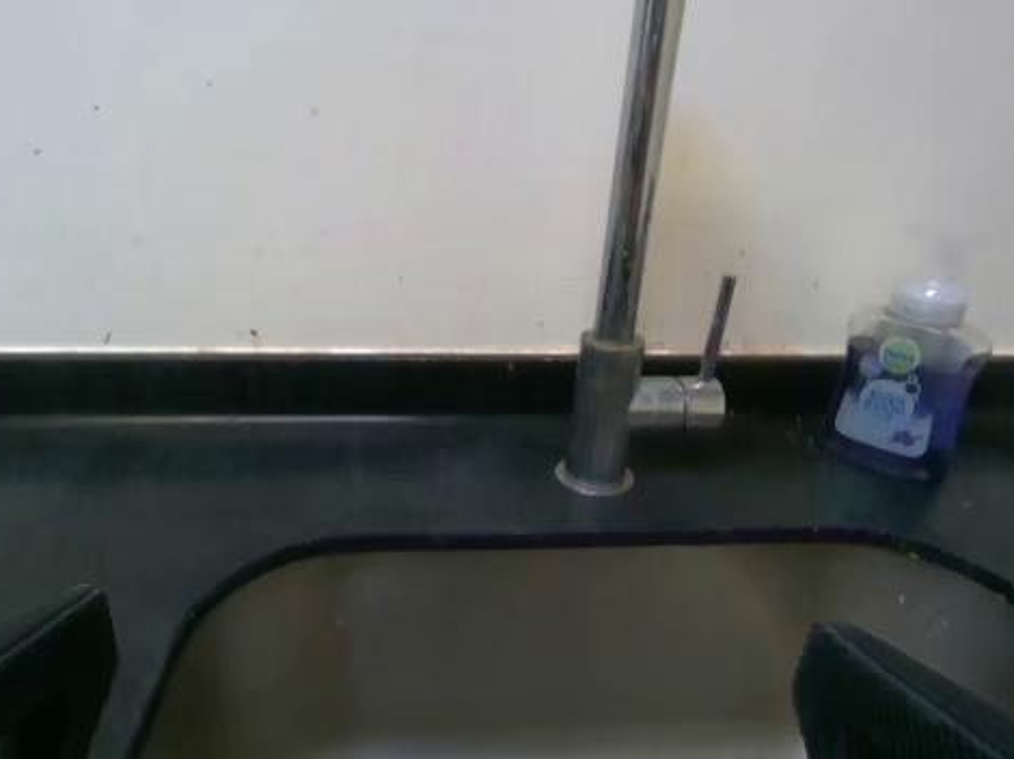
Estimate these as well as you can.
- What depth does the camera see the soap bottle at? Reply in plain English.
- The range from the camera to the soap bottle is 38.2 centimetres.
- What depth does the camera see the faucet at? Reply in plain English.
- The range from the camera to the faucet is 36.0 centimetres.
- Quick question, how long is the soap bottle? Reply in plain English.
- The overall length of the soap bottle works out to 10.9 centimetres.
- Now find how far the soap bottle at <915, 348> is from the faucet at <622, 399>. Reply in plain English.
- Measured in 3D, the distance from the faucet at <622, 399> to the soap bottle at <915, 348> is 17.0 centimetres.
